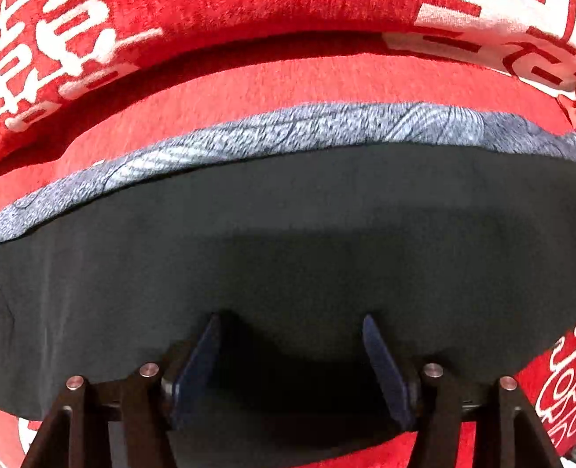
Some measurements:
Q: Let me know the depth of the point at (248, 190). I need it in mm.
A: The depth is 142 millimetres.
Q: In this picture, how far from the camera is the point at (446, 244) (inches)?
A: Around 5.0 inches.
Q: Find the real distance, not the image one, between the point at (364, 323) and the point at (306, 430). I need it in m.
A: About 0.060 metres apart.
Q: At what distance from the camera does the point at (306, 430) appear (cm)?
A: It's 10.5 centimetres away.
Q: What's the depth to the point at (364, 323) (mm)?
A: About 116 millimetres.
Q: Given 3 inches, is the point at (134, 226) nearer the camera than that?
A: No
